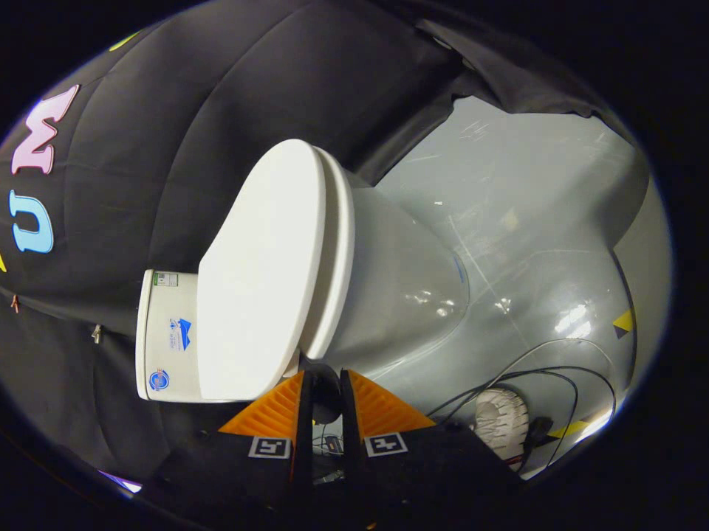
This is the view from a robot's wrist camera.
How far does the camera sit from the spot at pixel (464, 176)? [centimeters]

Approximately 44.9cm.

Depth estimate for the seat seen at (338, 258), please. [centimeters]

Somewhere near 14.8cm.

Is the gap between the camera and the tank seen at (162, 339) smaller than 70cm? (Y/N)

Y

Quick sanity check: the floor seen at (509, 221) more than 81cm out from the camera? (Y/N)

N

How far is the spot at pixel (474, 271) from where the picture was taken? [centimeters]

The spot at pixel (474, 271) sits about 42.5cm away.

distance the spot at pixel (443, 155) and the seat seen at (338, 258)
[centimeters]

It comes to 49.9cm.

